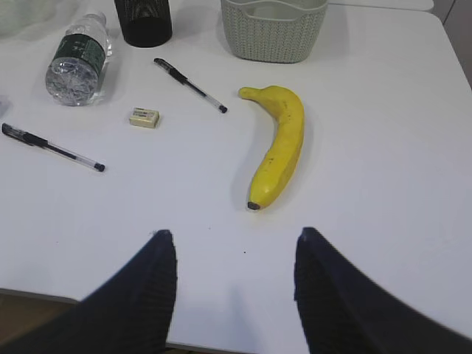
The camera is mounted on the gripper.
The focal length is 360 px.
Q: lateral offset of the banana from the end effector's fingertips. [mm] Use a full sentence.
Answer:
The side-to-side move that centers the gripper on the banana is 64 millimetres to the right.
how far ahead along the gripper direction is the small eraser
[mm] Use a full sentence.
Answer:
Ignoring sideways offset, the small eraser is ahead of the fingertips along the approach axis by 341 millimetres.
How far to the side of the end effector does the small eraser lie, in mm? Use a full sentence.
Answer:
The side-to-side move that centers the gripper on the small eraser is 105 millimetres to the left.
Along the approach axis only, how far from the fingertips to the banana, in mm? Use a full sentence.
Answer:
For the fingertips to be even with the banana, the arm must advance 333 millimetres.
